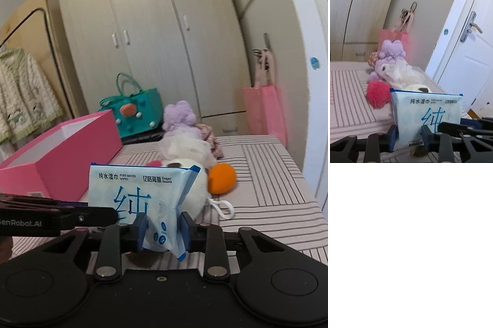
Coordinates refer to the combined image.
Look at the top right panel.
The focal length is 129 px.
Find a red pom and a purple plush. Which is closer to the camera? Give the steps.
Red pom: at (378, 94), depth ≈ 25.2 cm
Purple plush: at (389, 55), depth ≈ 28.9 cm
Depths: 25.2 < 28.9
Answer: red pom
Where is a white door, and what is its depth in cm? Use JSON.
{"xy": [475, 43], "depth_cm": 78.0}
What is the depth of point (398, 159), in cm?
18.4
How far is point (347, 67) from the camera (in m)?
0.353
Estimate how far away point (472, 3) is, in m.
0.536
